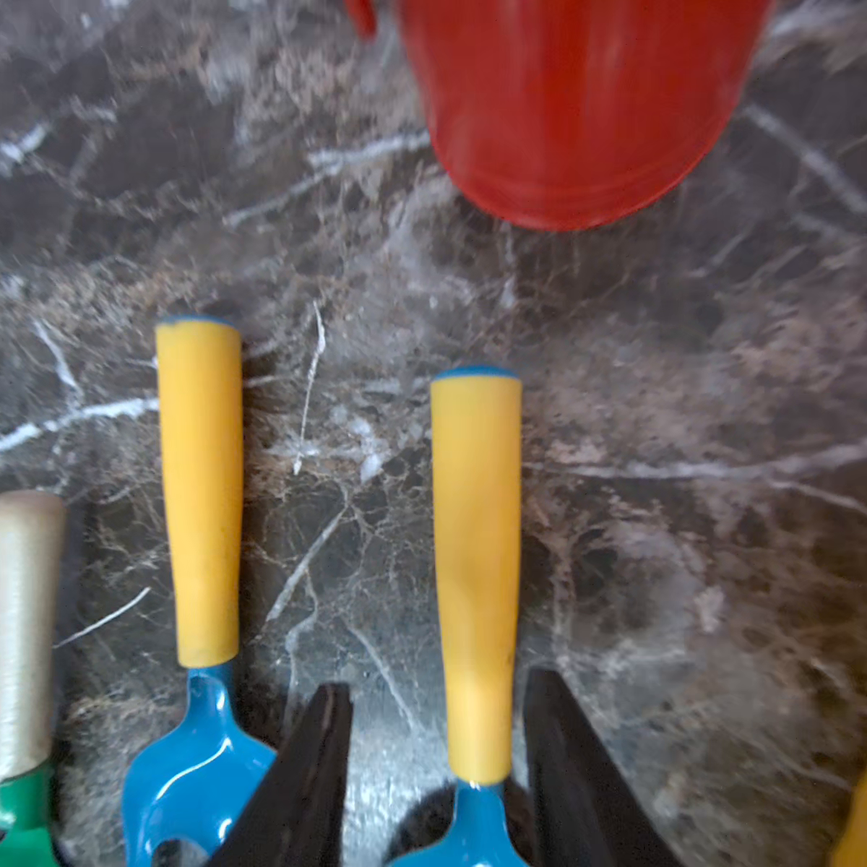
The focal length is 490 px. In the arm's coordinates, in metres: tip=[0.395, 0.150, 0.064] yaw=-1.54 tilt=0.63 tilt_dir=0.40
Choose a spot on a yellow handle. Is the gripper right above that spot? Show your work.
Yellow handle: at (475, 571)
Going straight down, the gripper lands at: (476, 661)
Error right in the image ≈ 0.000 m
Error up in the image ≈ 0.022 m
Image right, in the arm's axes = (cos(yaw), sin(yaw)) = (cos(-1.54), sin(-1.54)) = (0.031, -1.000)
Image up, in the arm's axes = (-sin(yaw), cos(yaw)) = (1.000, 0.031)
Move = error right × image right + error up × image up = 0.000 × (0.031, -1.000) + 0.022 × (1.000, 0.031) = (0.022, 0.001) m
Goal = tip + move = (0.395, 0.150) + (0.022, 0.001) = (0.417, 0.151) m
Distance to move = √(0.022² + 0.001²) = 0.022 m
Lined up (within 0.02 m)? 0.022 ≥ 0.02, so no
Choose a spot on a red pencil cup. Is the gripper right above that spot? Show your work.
Red pencil cup: at (576, 112)
Going straight down, the gripper lands at: (476, 661)
Error right in the image ≈ 0.027 m
Error up in the image ≈ 0.114 m
Image right, in the arm's axes = (cos(yaw), sin(yaw)) = (cos(-1.54), sin(-1.54)) = (0.031, -1.000)
Image up, in the arm's axes = (-sin(yaw), cos(yaw)) = (1.000, 0.031)
Move = error right × image right + error up × image up = 0.027 × (0.031, -1.000) + 0.114 × (1.000, 0.031) = (0.115, -0.023) m
Goal = tip + move = (0.395, 0.150) + (0.115, -0.023) = (0.510, 0.127) m
Distance to move = √(0.115² + (-0.023)²) = 0.117 m
Lined up (within 0.02 m)? 0.117 ≥ 0.02, so no
